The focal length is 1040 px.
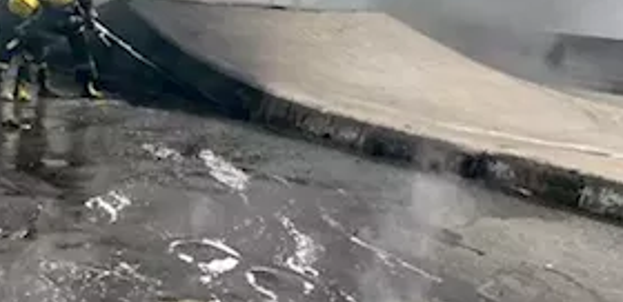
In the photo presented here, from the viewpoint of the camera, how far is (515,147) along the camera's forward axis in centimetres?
643

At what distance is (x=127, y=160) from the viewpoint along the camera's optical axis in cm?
570

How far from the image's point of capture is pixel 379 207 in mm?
5111

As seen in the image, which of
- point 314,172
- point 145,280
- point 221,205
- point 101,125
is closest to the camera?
point 145,280

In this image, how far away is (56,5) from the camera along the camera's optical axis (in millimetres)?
7637

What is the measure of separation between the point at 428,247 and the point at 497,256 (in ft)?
0.89

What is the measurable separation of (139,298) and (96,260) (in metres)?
0.46

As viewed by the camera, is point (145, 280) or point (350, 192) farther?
point (350, 192)

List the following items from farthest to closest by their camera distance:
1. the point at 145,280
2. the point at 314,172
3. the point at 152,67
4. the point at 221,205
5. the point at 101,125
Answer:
1. the point at 152,67
2. the point at 101,125
3. the point at 314,172
4. the point at 221,205
5. the point at 145,280

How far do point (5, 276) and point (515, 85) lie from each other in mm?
7133

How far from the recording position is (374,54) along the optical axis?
32.2 ft

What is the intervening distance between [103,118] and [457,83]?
133 inches

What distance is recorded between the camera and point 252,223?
14.7 ft

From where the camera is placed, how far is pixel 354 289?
362cm

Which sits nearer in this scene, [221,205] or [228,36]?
[221,205]

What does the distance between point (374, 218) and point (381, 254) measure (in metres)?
0.68

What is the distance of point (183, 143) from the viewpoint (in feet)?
21.4

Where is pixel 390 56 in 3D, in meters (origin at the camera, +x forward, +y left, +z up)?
(9.84, -0.73, 0.89)

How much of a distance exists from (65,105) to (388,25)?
160 inches

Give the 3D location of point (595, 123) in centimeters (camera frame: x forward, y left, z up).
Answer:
(828, -213, 22)

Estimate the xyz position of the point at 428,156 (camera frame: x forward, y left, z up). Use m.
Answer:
(6.41, -0.69, -0.03)

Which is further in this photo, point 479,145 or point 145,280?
point 479,145

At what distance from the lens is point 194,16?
9.31 m
